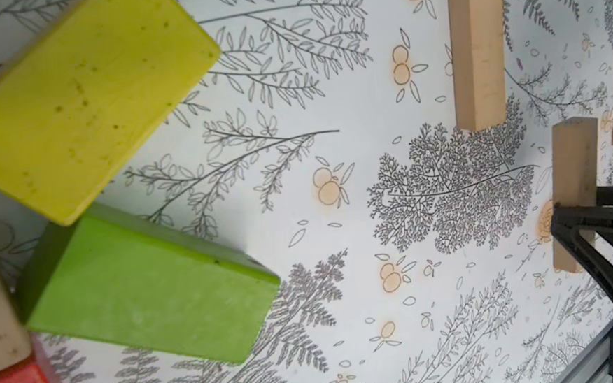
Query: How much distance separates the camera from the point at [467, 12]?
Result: 21.0 centimeters
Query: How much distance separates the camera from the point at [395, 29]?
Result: 20.9 centimeters
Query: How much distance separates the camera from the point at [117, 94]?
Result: 13.9 centimeters
